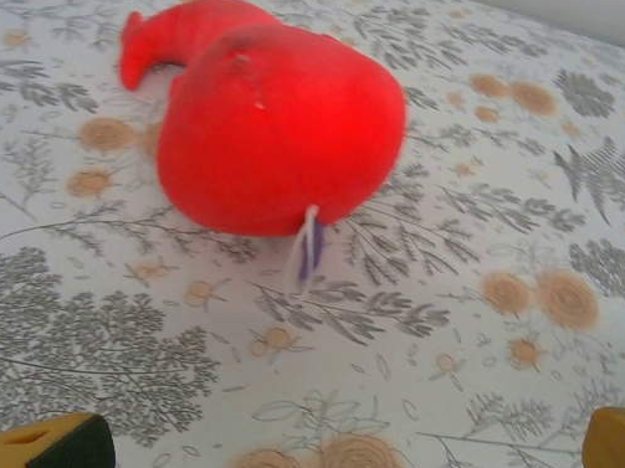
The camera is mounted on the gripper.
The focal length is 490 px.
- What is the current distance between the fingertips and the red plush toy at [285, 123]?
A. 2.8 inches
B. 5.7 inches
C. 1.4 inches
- B. 5.7 inches
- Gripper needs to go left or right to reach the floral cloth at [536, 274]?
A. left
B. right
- B. right
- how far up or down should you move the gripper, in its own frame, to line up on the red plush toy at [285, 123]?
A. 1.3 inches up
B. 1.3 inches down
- A. 1.3 inches up
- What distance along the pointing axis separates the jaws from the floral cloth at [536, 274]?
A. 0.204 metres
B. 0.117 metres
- A. 0.204 metres
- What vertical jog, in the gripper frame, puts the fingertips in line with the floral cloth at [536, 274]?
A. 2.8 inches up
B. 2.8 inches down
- B. 2.8 inches down
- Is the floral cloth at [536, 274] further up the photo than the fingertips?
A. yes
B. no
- A. yes
